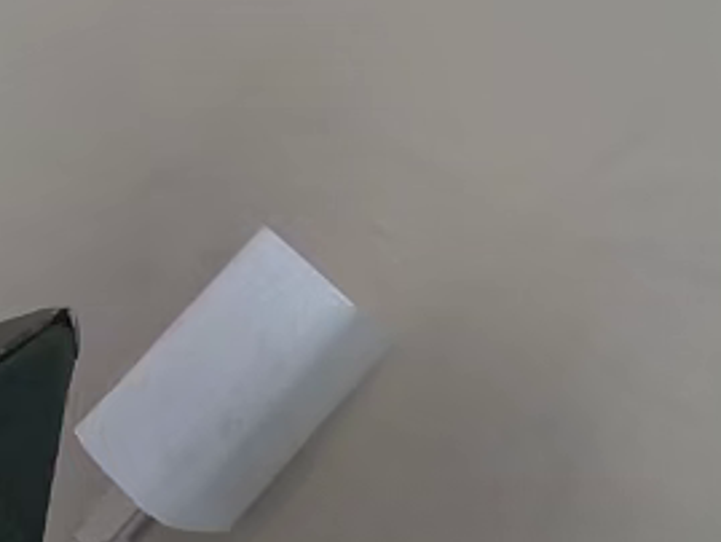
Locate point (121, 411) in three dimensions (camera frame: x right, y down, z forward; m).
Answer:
(-0.034, 0.020, 0.147)

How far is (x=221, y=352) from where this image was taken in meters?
0.149

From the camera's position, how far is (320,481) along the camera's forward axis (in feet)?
0.546

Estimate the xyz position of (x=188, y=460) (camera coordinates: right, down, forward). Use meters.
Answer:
(-0.024, 0.026, 0.146)

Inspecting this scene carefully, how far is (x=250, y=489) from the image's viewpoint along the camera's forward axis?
0.157 m

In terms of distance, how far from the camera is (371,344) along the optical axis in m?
0.165

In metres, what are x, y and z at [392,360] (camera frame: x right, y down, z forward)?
(0.005, 0.014, 0.170)

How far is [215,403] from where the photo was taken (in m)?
0.148

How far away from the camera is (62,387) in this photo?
10.0 centimetres

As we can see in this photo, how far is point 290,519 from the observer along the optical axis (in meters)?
0.164

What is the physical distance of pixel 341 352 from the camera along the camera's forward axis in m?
0.158

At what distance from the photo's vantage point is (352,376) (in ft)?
0.541
